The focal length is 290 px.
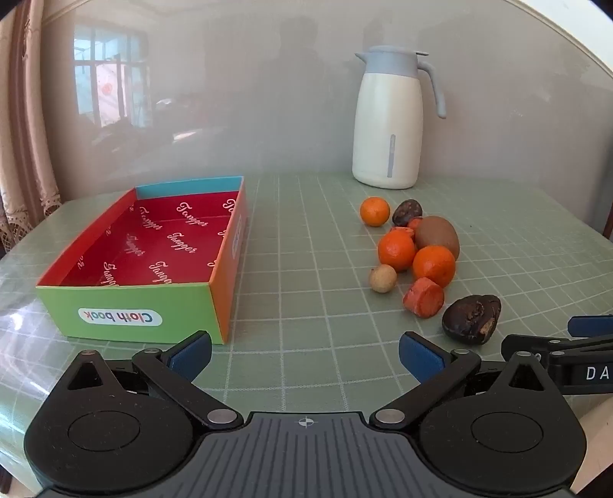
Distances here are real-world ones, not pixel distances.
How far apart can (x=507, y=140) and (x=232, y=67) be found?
0.683 m

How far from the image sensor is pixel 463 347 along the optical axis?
195 millimetres

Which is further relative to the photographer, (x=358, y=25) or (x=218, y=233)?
(x=358, y=25)

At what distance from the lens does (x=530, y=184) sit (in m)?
0.620

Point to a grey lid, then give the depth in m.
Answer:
(390, 62), 0.380 m

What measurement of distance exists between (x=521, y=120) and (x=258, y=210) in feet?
2.344

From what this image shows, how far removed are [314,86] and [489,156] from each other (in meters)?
0.464

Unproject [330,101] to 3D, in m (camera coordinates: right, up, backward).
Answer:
(0.049, 0.336, -0.517)

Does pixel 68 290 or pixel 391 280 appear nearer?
pixel 68 290

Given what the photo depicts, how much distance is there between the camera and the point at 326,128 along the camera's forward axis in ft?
1.801

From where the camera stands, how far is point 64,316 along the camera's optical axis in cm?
17.3

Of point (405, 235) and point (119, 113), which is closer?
point (405, 235)

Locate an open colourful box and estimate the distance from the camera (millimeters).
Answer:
[127,303], 169 millimeters

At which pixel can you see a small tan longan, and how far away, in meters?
[382, 279], 0.243 meters

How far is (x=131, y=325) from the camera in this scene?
0.182m

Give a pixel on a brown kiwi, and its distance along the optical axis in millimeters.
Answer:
(437,235), 272 millimeters

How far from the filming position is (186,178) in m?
0.580

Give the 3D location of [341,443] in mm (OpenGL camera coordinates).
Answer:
(7, -38, -51)

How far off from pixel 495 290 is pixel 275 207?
0.315 m

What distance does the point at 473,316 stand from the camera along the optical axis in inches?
7.47

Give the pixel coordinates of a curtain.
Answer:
(23, 115)

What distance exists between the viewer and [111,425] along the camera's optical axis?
4.7cm
